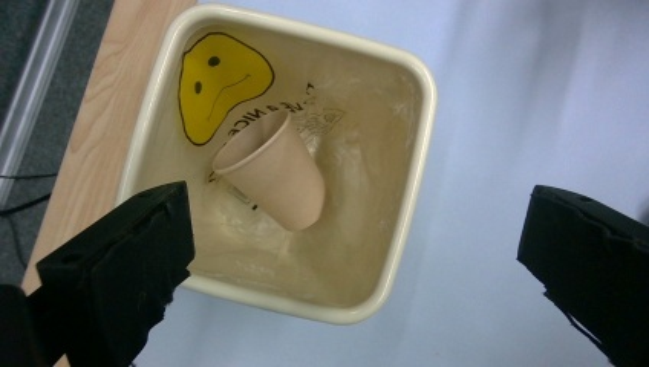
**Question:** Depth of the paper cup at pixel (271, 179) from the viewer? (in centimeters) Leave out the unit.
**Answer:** 24.8

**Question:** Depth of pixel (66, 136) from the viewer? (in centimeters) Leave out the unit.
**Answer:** 104.2

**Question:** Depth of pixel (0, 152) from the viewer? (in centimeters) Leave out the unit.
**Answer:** 103.6

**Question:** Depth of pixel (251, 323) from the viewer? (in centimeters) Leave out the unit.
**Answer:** 31.6

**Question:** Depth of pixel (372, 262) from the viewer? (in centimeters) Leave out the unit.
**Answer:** 19.9

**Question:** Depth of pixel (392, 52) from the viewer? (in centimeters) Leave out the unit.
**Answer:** 18.5

